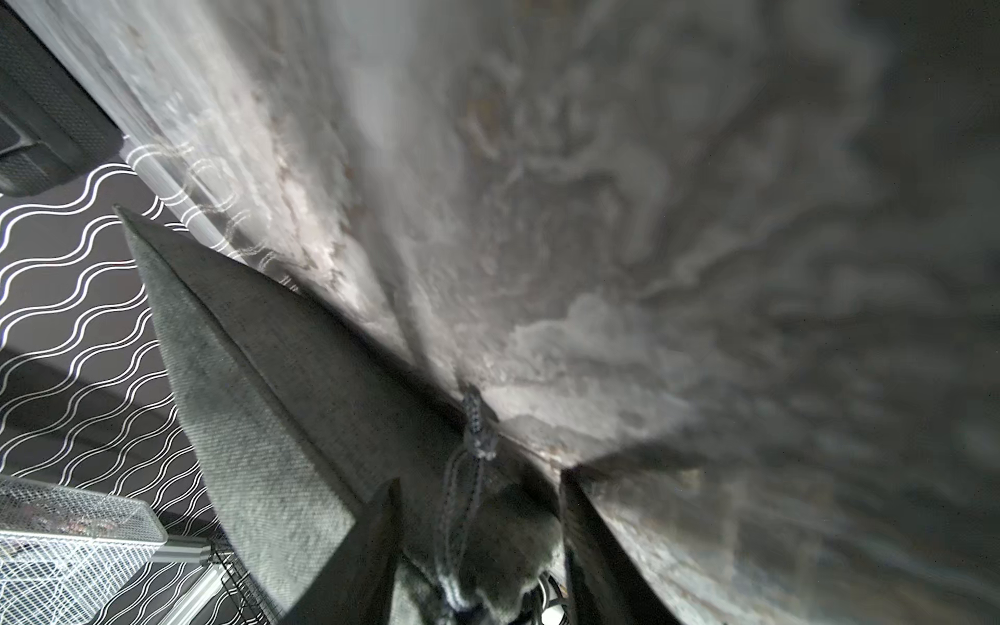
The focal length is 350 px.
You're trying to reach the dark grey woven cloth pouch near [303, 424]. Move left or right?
Left

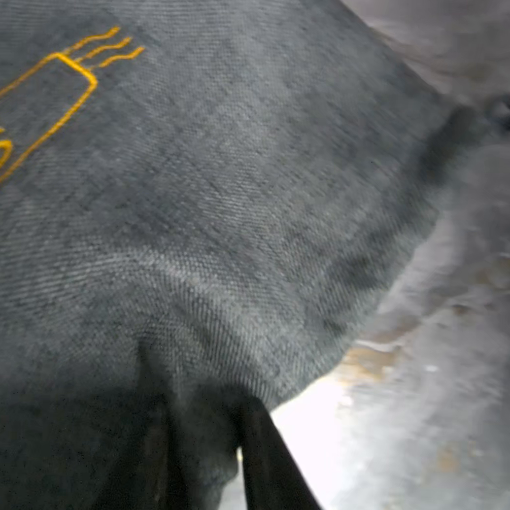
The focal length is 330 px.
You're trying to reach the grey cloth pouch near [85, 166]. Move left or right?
Left

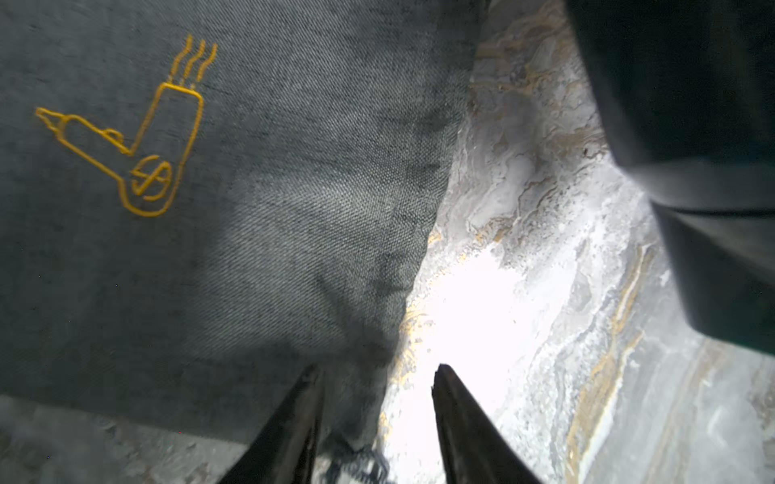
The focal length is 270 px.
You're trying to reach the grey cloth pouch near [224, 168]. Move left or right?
Left

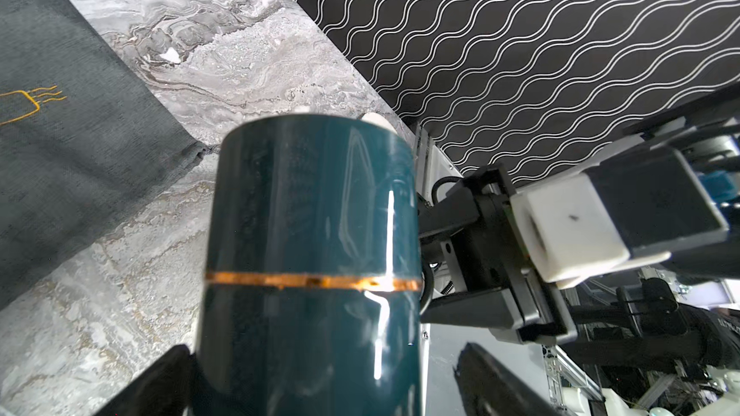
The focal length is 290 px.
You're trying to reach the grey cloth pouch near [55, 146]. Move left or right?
Left

